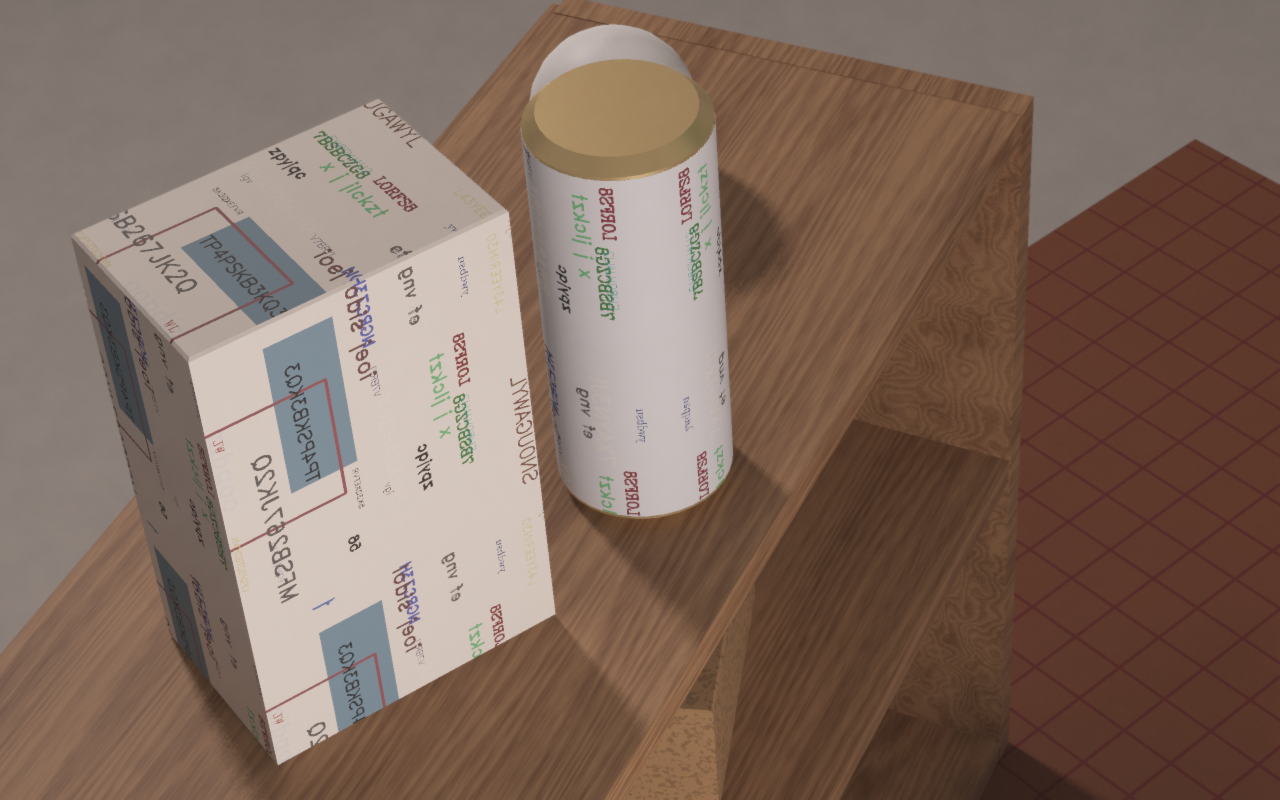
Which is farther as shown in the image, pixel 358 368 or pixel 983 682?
pixel 983 682

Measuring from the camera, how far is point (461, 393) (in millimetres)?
733

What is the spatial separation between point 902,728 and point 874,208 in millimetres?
333

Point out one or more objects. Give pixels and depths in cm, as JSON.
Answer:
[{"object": "box", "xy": [325, 421], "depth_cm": 70.9}]

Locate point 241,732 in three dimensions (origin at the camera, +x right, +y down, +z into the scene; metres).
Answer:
(-0.111, 0.092, 0.779)

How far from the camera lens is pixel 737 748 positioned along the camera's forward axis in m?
0.979

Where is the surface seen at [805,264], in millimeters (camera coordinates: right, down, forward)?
(54, -44, 917)

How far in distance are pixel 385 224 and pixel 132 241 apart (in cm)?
6.4

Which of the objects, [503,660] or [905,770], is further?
[905,770]

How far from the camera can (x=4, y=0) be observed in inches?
116.66

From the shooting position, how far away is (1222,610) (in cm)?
125.3

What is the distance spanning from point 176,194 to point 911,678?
54.9 cm

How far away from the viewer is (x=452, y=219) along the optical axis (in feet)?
2.314

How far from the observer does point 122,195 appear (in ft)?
8.838

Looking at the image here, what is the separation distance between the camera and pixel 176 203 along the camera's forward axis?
2.354 feet

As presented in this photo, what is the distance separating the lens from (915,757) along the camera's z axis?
118.5 cm

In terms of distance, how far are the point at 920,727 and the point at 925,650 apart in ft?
0.143
